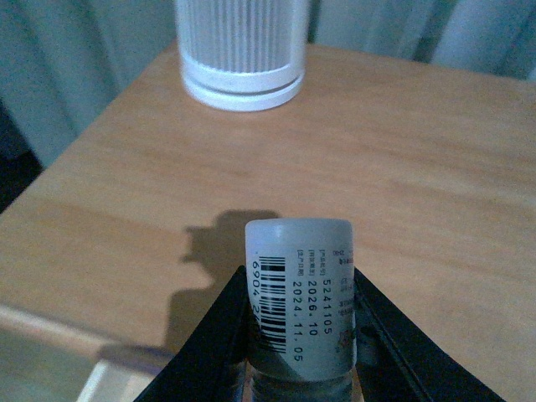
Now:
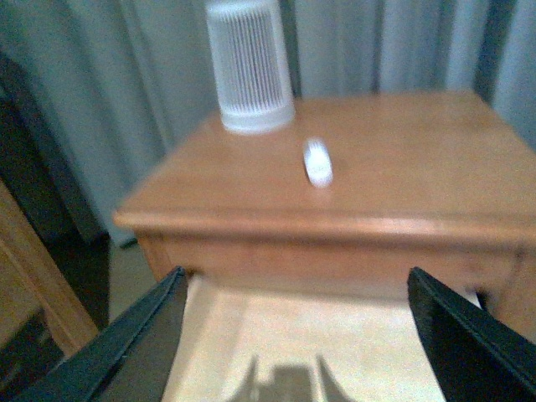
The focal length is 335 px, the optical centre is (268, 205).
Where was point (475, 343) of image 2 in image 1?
on the gripper
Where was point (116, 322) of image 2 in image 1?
on the gripper
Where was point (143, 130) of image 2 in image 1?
[85, 64]
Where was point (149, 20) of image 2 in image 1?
out of view
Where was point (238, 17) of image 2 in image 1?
out of view
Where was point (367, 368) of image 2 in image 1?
out of view
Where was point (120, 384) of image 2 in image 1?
on the gripper
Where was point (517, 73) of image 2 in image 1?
out of view
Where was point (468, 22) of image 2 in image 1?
out of view
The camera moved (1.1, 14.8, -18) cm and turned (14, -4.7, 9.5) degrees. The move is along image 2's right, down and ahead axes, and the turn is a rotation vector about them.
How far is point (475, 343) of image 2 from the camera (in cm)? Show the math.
Match in image 1: it moves with the camera, so can't triangulate
Depth by eye ≈ 7.3 cm
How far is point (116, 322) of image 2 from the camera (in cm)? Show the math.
Match in image 1: it moves with the camera, so can't triangulate
Depth by eye ≈ 7.7 cm
